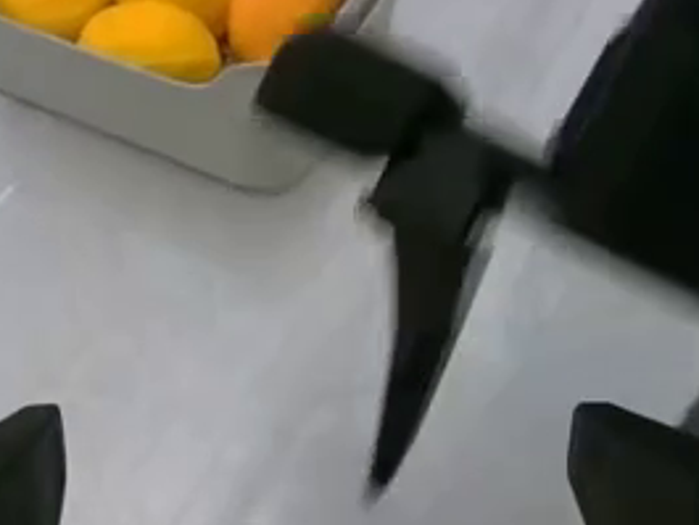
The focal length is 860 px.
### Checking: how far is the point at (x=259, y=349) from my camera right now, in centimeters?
34.0 cm.

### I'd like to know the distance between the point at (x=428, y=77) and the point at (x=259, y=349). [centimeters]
16.9 cm.

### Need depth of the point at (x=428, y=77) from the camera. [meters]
0.199 m.

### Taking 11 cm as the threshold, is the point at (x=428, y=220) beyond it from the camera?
Yes.

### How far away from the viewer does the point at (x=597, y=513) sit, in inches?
4.0 in.

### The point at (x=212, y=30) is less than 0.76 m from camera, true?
Yes.

